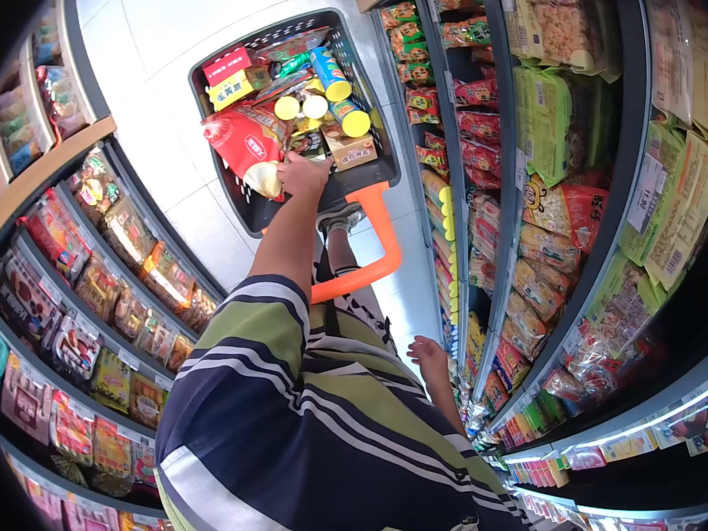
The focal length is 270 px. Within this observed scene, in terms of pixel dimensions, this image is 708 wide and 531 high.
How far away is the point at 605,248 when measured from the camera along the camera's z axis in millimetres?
285

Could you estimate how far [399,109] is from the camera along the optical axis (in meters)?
0.972

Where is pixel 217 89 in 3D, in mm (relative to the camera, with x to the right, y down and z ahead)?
(-340, -419, 494)

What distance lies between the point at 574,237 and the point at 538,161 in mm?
202

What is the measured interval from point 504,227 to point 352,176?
0.429m

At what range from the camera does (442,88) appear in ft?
2.108

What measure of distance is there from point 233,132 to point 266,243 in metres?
0.382

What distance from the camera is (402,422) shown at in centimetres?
21.4

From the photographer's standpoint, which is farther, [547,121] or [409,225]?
[409,225]

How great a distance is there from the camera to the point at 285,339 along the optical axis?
215 millimetres

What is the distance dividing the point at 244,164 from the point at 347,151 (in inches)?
10.03

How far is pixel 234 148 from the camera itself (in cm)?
54.8

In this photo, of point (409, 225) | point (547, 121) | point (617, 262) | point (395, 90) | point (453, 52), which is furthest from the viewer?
point (409, 225)

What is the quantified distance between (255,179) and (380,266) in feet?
1.237

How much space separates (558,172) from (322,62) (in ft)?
2.155

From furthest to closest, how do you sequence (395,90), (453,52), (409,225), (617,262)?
(409,225) > (395,90) > (453,52) > (617,262)

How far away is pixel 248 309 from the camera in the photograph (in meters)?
0.221

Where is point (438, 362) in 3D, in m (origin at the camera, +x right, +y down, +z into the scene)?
(0.181, 0.213, 0.547)

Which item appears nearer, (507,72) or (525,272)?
(507,72)

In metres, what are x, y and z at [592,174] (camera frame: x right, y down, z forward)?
(0.533, -0.212, 0.413)

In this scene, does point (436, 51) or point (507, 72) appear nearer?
point (507, 72)

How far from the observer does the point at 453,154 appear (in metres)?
0.802

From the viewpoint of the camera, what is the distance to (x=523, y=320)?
2.411 ft
